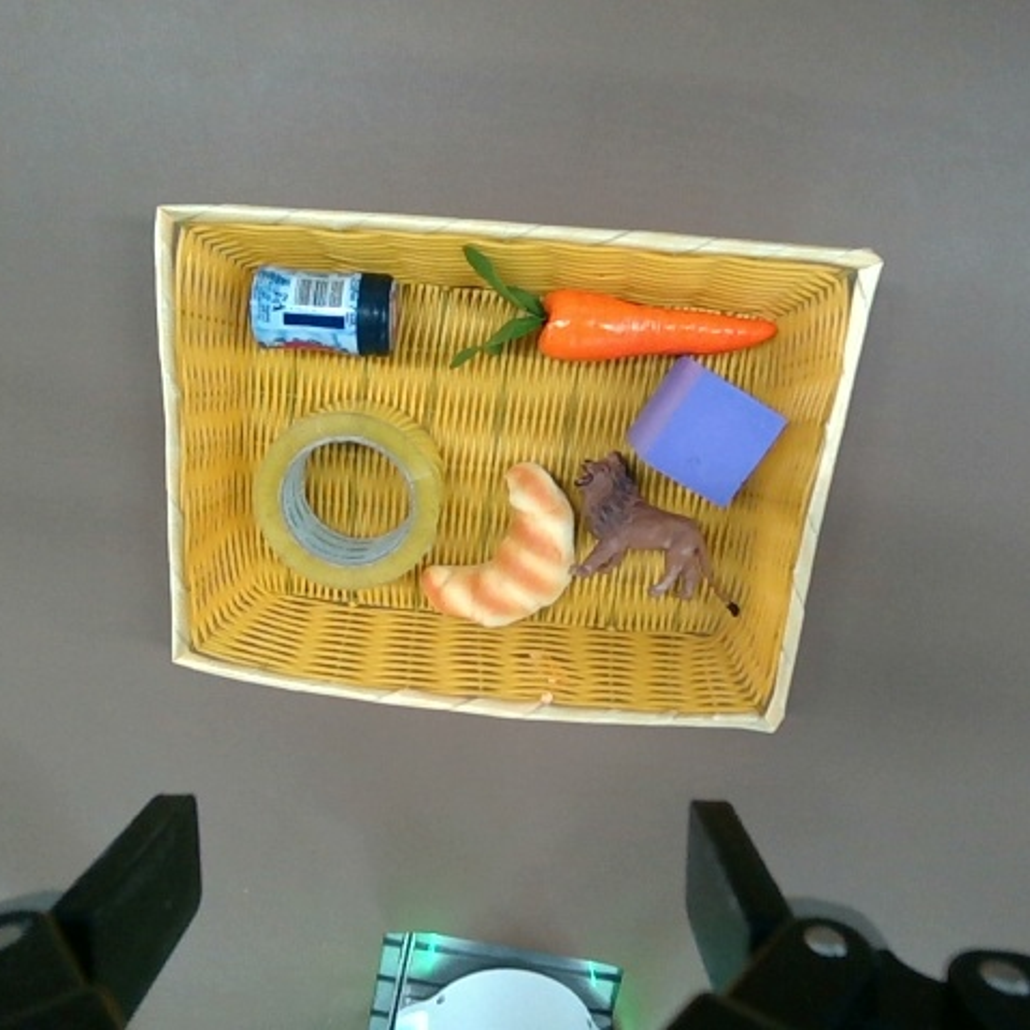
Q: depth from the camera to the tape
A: I'd estimate 523 millimeters.
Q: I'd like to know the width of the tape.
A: About 114 millimeters, judging by the image.
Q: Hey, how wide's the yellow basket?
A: Roughly 378 millimeters.
